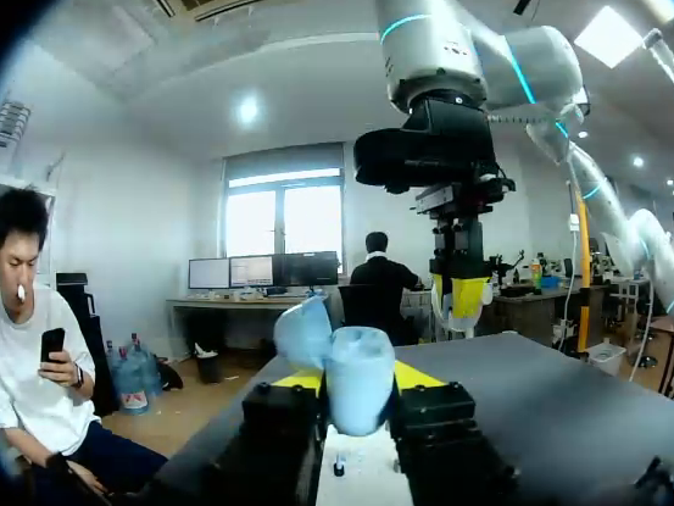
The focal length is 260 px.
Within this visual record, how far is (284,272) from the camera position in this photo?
8.670 ft

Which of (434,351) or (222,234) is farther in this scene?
(222,234)

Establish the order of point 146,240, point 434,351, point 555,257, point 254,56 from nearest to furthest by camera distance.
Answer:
point 434,351 → point 254,56 → point 146,240 → point 555,257

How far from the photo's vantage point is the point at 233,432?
26.6 cm

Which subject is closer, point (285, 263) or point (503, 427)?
point (503, 427)

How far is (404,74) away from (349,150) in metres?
3.102

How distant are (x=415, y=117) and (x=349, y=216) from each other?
9.292 ft

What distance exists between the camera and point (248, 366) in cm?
233.7

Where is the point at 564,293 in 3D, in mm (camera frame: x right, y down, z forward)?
(1482, 245, 1169)

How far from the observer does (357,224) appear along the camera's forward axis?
296.3 centimetres

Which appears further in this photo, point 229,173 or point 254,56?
point 229,173

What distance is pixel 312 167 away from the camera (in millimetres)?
3090

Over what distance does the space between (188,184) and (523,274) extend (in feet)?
13.449

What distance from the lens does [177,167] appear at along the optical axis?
254.5 cm

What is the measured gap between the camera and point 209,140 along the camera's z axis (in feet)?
8.780

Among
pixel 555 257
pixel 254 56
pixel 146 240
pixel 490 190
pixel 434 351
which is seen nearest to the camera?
pixel 490 190

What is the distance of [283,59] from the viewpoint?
1.695 meters

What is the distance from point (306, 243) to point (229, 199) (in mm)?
1301

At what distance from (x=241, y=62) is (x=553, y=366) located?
8.588 ft

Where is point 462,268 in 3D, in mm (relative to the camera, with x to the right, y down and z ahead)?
(92, 11, 173)

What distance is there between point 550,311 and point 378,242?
4.572 feet

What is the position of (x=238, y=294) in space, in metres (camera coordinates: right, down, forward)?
(-0.998, 0.405, 2.427)

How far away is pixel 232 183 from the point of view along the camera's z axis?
326.5 cm
